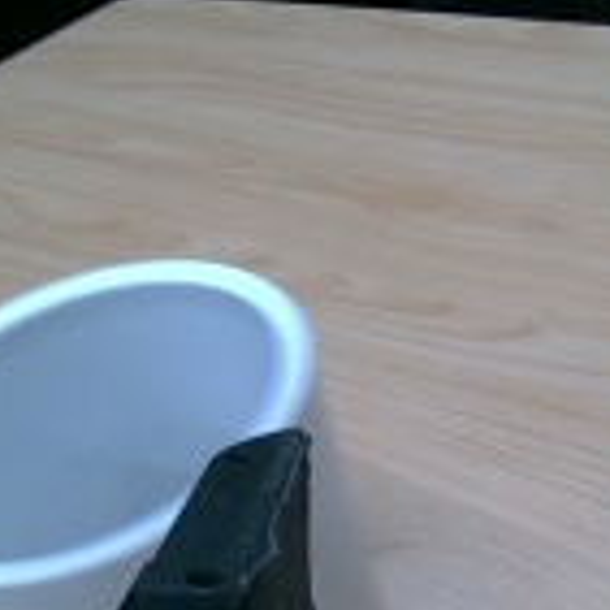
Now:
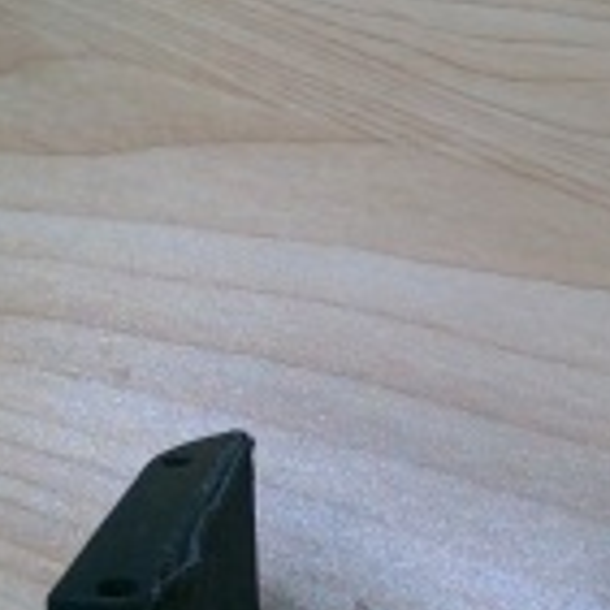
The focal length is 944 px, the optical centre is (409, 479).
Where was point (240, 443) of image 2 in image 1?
on the gripper
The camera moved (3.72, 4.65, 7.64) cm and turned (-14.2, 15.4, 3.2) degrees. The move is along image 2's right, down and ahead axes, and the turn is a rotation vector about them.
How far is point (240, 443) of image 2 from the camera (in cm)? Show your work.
Same point in image 1: it moves with the camera, so can't triangulate
Depth: about 8.8 cm
